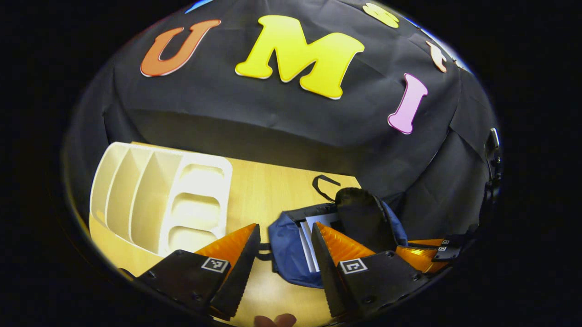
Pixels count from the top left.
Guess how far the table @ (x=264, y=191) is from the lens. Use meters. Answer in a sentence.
The depth is 0.460 metres.
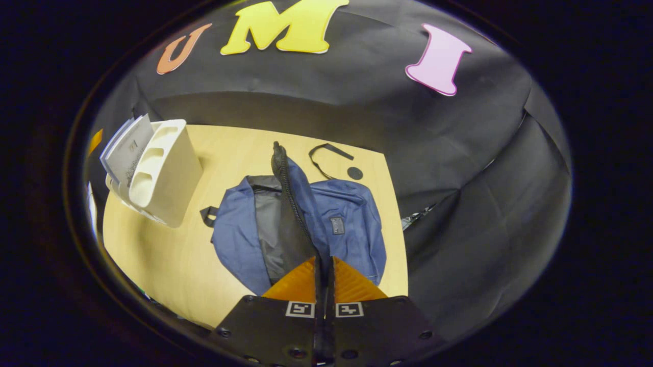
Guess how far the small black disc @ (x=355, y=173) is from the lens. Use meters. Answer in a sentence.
The depth is 0.539 metres.
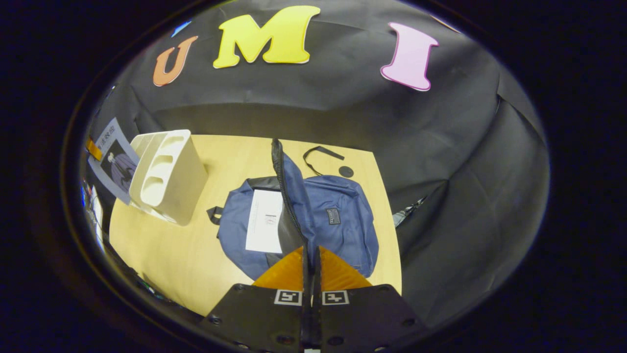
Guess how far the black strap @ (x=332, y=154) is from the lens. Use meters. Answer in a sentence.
The depth is 0.605 metres.
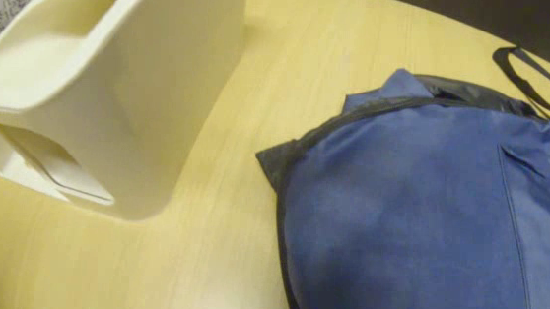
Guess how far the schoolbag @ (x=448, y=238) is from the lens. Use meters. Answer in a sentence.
The depth is 0.187 metres.
